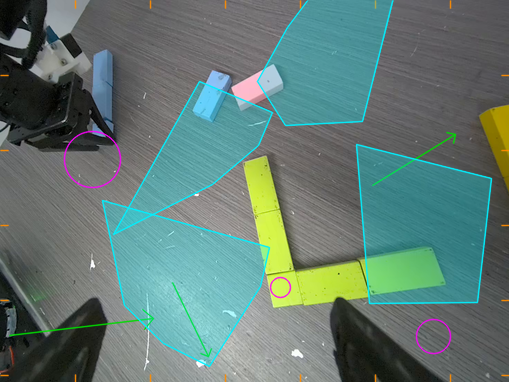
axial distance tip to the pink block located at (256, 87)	24.7 centimetres
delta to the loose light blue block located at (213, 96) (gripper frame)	1.5 centimetres left, then 3.7 centimetres up, then 26.2 centimetres forward
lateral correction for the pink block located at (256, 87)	Right
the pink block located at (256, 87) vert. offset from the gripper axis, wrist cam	4.9 centimetres up
